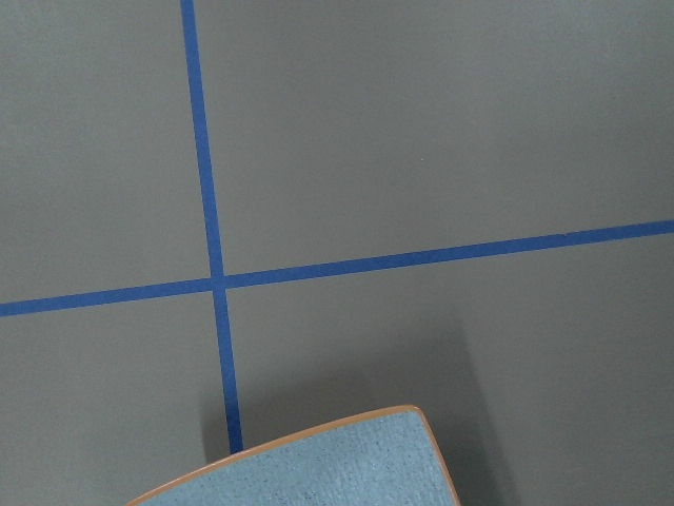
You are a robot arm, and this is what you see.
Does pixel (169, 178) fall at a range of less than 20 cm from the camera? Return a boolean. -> False
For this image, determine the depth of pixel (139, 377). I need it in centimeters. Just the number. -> 37.7
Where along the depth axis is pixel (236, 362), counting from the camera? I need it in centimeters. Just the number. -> 37.7
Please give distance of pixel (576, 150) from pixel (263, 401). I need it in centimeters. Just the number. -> 31.1
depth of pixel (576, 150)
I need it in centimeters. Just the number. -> 38.0
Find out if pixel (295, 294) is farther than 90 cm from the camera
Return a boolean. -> False
